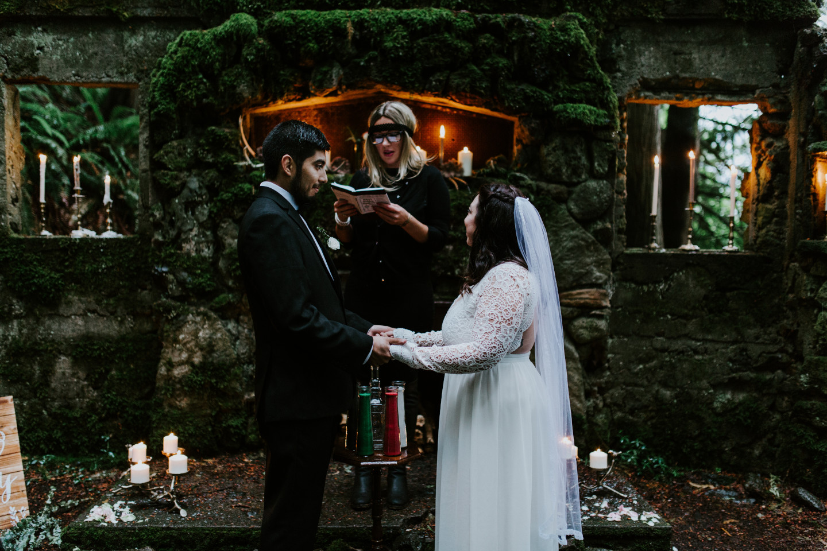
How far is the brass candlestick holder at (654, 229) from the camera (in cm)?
445.7
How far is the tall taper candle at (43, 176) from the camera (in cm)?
438.3
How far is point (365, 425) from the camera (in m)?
2.45
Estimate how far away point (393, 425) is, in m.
2.48
